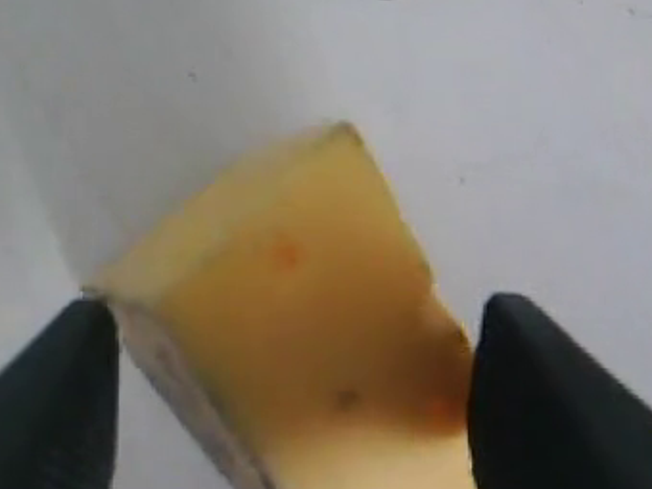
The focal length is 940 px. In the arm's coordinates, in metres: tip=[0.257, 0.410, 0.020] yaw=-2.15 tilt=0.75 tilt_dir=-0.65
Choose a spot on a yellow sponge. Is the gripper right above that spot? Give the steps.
Yellow sponge: pixel (298, 271)
Where the gripper would land: (299, 363)
Gap right in the image ≈ -0.001 m
Gap up in the image ≈ 0.009 m
Image right, in the arm's axes = (cos(yaw), sin(yaw)) = (cos(-2.15), sin(-2.15)) = (-0.547, -0.837)
Image up, in the arm's axes = (-sin(yaw), cos(yaw)) = (0.837, -0.547)
Move = gap right × image right + gap up × image up = -0.001 × (-0.547, -0.837) + 0.009 × (0.837, -0.547) = (0.008, -0.004) m
Goal = tip + move = (0.257, 0.410) + (0.008, -0.004) = (0.265, 0.406) m
Length of the move = √(0.008² + (-0.004)²) = 0.009 m
Lined up (within 0.02 m)? 0.009 < 0.02, so yes
